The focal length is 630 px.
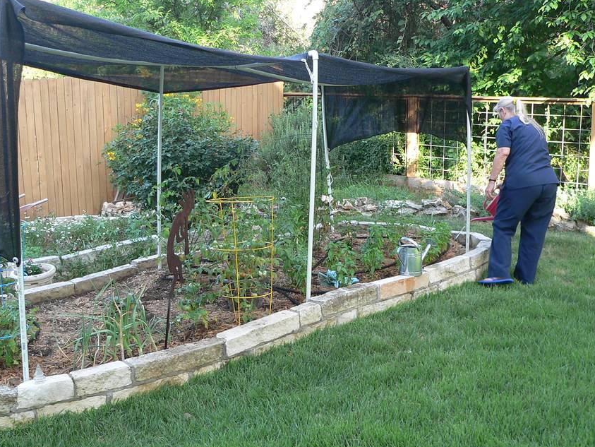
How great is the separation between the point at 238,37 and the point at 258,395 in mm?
14212

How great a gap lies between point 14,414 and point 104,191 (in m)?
7.15

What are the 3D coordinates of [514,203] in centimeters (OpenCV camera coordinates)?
(194, -18, 571)

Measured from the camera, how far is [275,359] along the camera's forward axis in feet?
13.3

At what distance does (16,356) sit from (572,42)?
30.5 ft

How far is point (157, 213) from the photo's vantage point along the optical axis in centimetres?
563

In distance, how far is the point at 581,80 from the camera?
10897 mm

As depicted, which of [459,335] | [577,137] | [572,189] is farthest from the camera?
[577,137]

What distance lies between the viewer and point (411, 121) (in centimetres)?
669

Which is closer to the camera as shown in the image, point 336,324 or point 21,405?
point 21,405

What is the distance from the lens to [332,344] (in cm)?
433

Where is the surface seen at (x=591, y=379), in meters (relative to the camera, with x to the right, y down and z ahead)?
(1.73, 0.92, 3.77)

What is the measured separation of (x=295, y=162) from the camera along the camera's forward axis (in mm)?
7692

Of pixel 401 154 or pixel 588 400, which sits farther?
pixel 401 154

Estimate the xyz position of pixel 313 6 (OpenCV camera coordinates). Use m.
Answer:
(0.57, -8.05, 23.34)

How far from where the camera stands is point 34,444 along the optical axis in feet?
9.96

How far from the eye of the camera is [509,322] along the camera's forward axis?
187 inches

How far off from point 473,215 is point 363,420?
20.0 feet

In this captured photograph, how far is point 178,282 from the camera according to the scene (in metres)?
5.29

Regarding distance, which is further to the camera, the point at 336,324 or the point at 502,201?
the point at 502,201

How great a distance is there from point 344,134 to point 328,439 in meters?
4.41

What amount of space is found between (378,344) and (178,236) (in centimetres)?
174

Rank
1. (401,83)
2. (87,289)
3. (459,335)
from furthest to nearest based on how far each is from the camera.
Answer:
1. (401,83)
2. (87,289)
3. (459,335)
